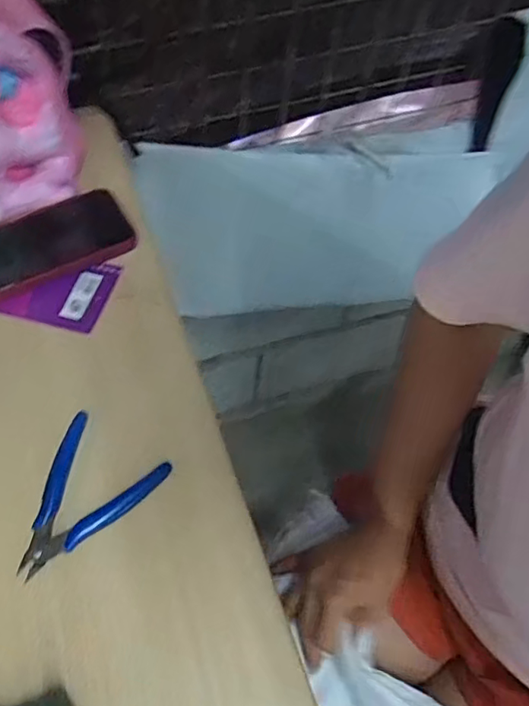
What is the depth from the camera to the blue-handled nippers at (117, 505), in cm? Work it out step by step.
Opposite edges: (18, 572), (171, 464)
True span across the view ≈ 13.2 cm
Span in the image = √((171 - 18)² + (572 - 464)²) = 187 px
Focal length ≈ 560 px
Distance from the camera = focal length × true span / span in the image = 560 × 13.2 / 187 = 39.5 cm
